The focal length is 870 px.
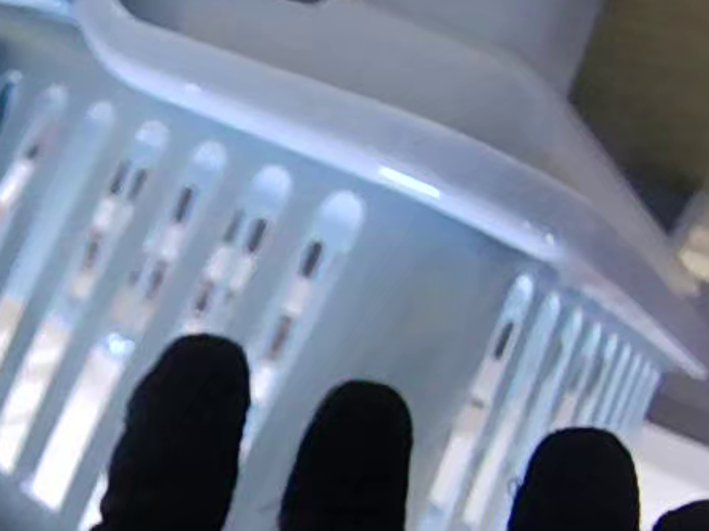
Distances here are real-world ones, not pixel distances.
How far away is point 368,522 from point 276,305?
8.0 cm

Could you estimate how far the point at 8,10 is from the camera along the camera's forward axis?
271 millimetres

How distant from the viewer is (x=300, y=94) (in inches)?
7.57

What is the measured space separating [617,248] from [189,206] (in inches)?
3.94

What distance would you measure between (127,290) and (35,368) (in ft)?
0.114

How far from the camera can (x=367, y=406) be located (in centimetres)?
13.7

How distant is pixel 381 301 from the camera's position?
7.51 inches

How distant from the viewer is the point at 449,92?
0.634ft

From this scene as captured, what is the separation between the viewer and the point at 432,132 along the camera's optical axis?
0.584ft

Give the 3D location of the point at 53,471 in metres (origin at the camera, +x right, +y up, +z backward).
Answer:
(-0.077, -0.052, -0.210)

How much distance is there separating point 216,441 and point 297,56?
11.1cm

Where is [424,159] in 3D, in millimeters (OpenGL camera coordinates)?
(13, 20, -178)

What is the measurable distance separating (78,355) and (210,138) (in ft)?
0.210

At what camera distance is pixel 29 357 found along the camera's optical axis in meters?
0.224

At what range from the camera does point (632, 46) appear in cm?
26.1

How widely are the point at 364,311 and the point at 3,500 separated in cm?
10.6

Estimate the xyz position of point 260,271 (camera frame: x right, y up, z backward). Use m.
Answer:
(-0.022, -0.002, -0.202)

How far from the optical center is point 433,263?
193 millimetres
